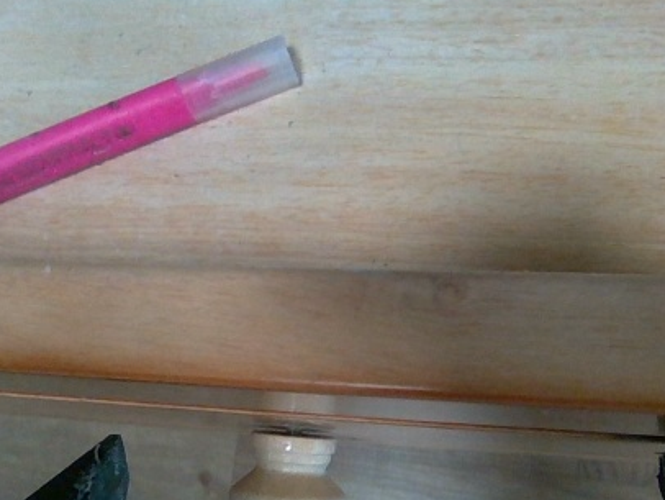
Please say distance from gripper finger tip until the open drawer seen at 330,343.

3.1 centimeters

